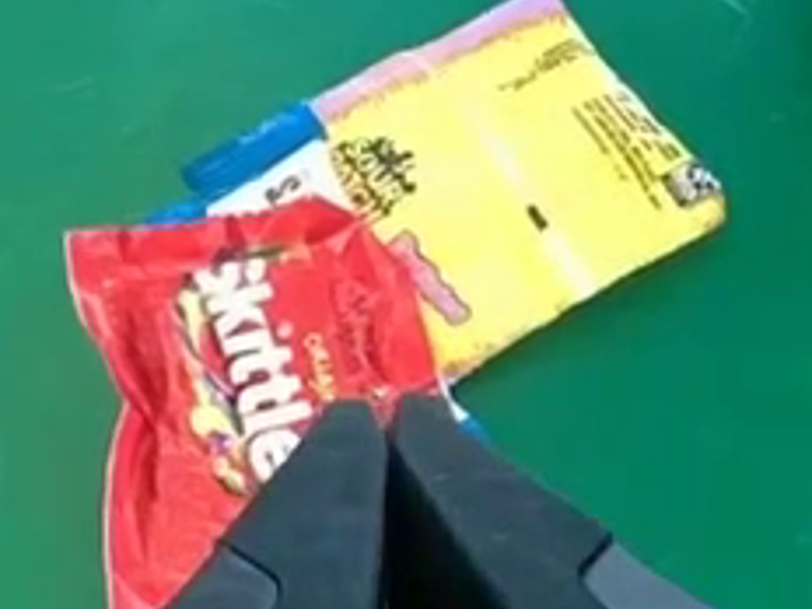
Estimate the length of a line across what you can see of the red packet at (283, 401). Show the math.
Real size ≈ 6.5 cm
Opposite edges: (118, 425), (437, 380)
Size in the image = √((437 - 118)² + (425 - 380)²) = 322 px
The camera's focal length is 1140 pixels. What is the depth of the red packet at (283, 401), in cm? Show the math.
Depth = focal length × real size / size in the image = 1140 × 6.5 / 322 = 23.0 cm
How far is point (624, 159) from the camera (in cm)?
25.1
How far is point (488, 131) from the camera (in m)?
0.260
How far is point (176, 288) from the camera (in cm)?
23.5
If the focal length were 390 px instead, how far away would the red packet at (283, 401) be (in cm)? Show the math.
Depth = focal length × real size / size in the image = 390 × 6.5 / 322 = 7.9 cm
